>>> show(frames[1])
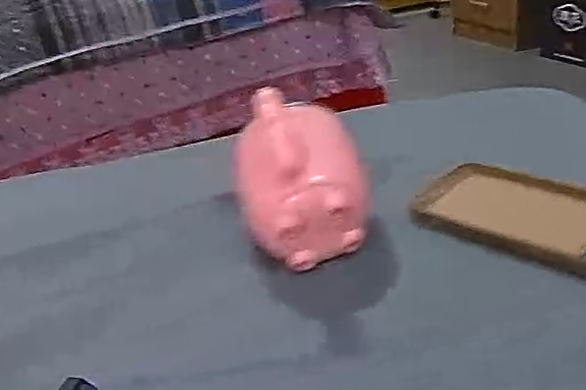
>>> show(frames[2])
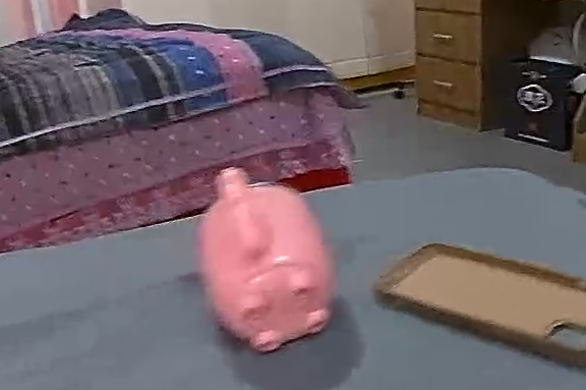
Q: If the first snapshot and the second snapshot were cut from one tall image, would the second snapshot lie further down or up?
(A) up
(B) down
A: (A) up
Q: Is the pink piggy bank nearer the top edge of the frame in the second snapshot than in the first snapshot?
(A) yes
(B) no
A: (B) no
